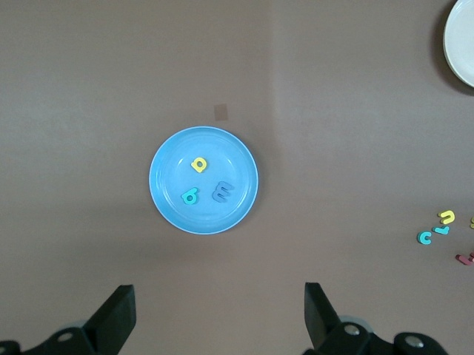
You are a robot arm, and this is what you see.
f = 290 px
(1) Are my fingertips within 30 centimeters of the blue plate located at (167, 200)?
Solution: no
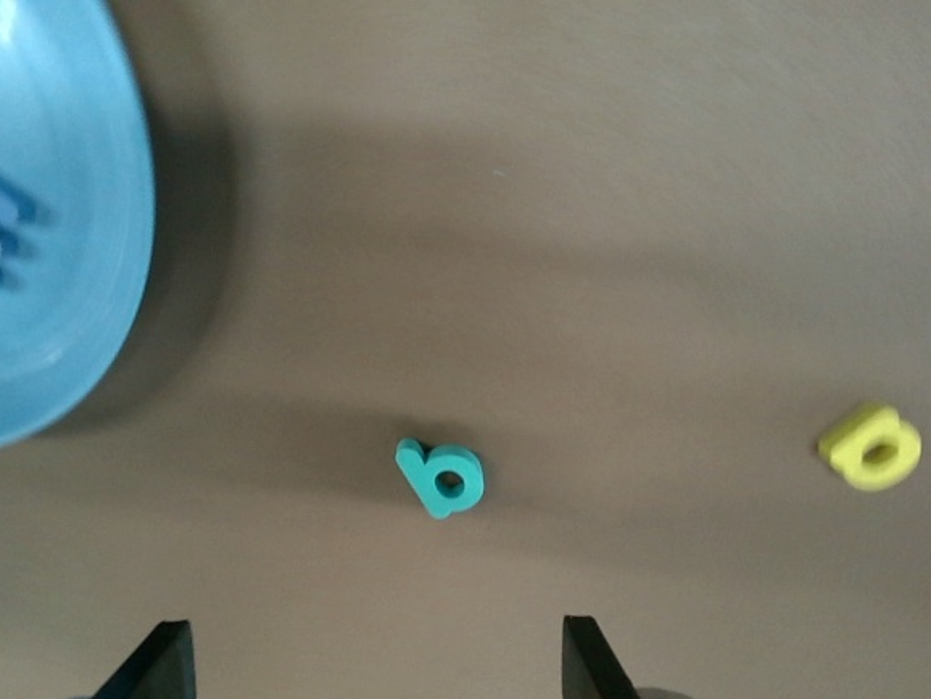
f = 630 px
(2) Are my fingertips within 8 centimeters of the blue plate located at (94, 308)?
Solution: no
